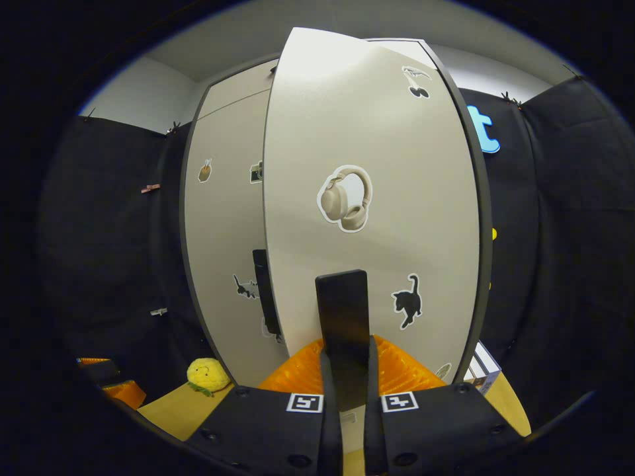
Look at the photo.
Q1. From the camera's point of view, is pixel column 309, row 279 or pixel column 274, row 389 farther away?
A) pixel column 309, row 279 B) pixel column 274, row 389
A1. A) pixel column 309, row 279

Q2. Find the distance between pixel column 425, row 261 and pixel column 309, row 279.
A) 7.5 inches B) 3.5 inches C) 1.6 inches D) 16.0 inches
A2. B) 3.5 inches

Q3. How far away does pixel column 421, row 345 sit from the point where this was shot?
A) 3.0 inches B) 1.6 inches C) 0.8 inches D) 5.7 inches
A3. D) 5.7 inches

Q4. If you measured from the camera, how much farther would pixel column 490, row 306 be than pixel column 409, row 266?
A) 7.2 inches B) 13.6 inches
A4. B) 13.6 inches

Q5. Please report the distance between the lens and pixel column 343, row 171.
A) 9.6 inches B) 2.5 inches C) 4.9 inches
A5. C) 4.9 inches

Q6. What's the distance to pixel column 425, row 261 from the camera position?
A) 10.9 inches B) 21.3 inches C) 5.6 inches
A6. C) 5.6 inches

Q7. Distance, pixel column 274, row 389 to pixel column 343, row 171?
A) 1.5 inches B) 5.6 inches C) 10.9 inches D) 2.9 inches
A7. B) 5.6 inches

